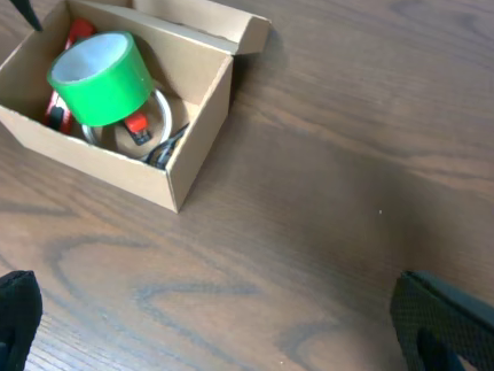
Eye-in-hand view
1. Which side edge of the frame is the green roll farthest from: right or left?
right
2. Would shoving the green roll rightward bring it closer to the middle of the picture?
yes
